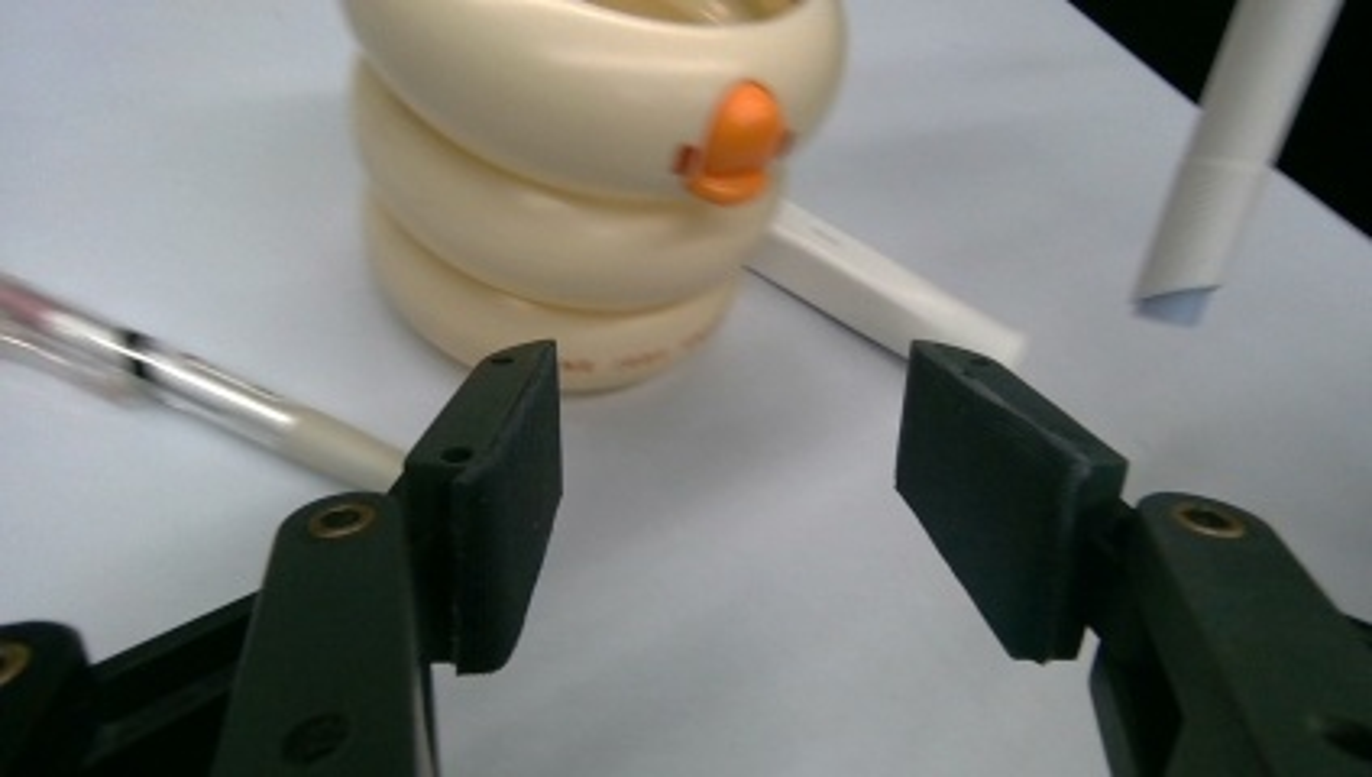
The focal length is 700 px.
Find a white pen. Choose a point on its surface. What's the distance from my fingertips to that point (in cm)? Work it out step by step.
Where the fingertips would meet: pixel (749, 429), depth ≈ 11.2 cm
White pen: pixel (111, 354), depth ≈ 15.0 cm
Forward = object depth - fingertip depth = 15.0 - 11.2 = 3.8 cm
Right of the fingertips ≈ -13.4 cm
Down from the fingertips ≈ -1.4 cm
Straight-line distance = √(forward² + right² + down²) = √(3.8² + (-13.4)² + (-1.4)²) = 14.0 cm
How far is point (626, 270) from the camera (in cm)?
14.2
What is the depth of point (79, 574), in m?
0.131
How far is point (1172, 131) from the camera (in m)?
0.402
